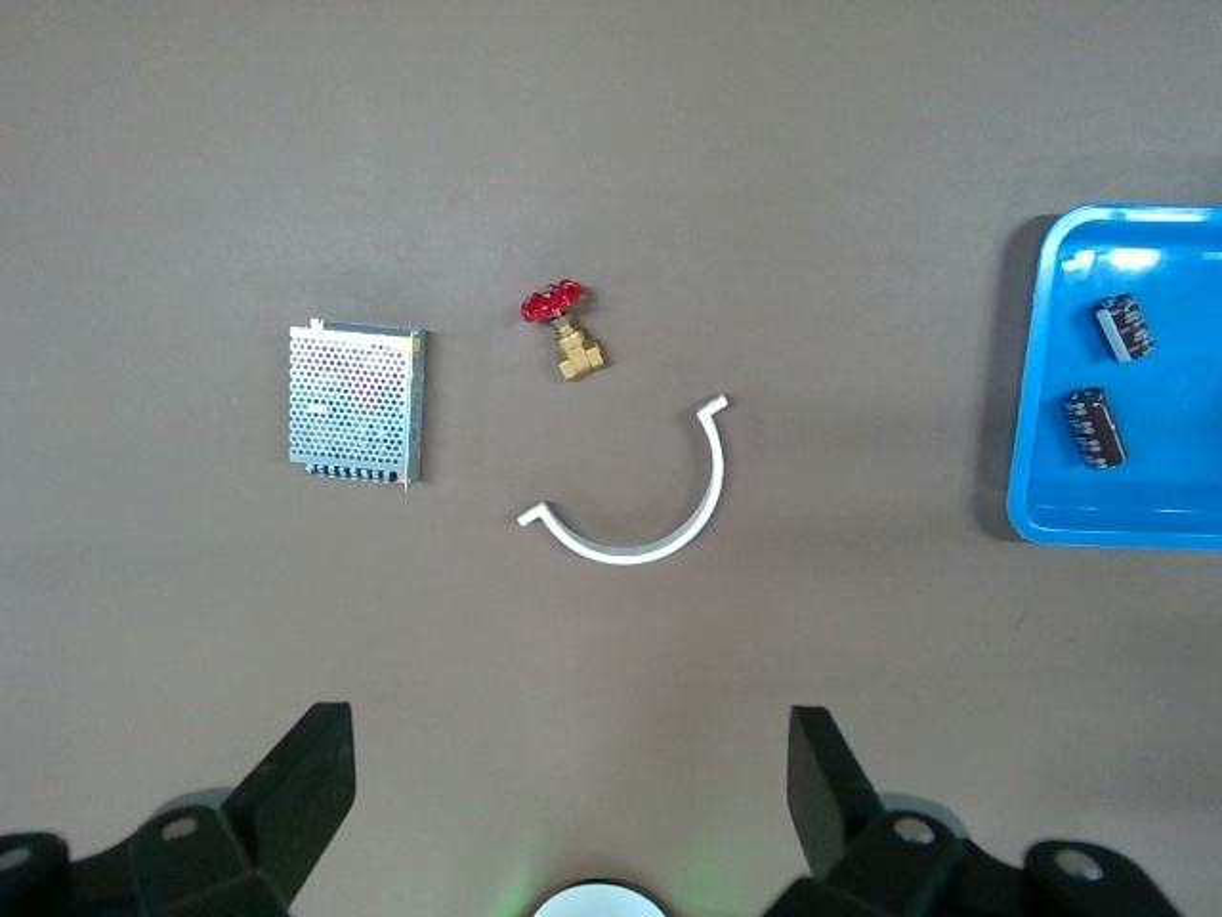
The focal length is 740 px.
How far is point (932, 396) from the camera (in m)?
0.608
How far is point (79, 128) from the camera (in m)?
0.596
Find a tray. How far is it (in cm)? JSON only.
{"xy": [1072, 509], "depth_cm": 61.8}
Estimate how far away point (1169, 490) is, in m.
0.613
